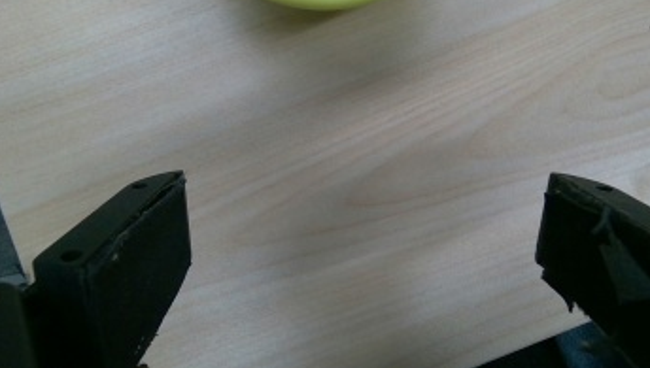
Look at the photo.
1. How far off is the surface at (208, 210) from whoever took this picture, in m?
0.144 m
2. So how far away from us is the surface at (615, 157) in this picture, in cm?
14.2 cm
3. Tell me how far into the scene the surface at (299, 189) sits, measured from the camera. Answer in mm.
143 mm
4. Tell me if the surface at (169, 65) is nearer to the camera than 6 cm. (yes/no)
no
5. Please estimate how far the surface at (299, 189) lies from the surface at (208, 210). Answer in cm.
3.2 cm
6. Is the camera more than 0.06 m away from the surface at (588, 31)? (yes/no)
yes
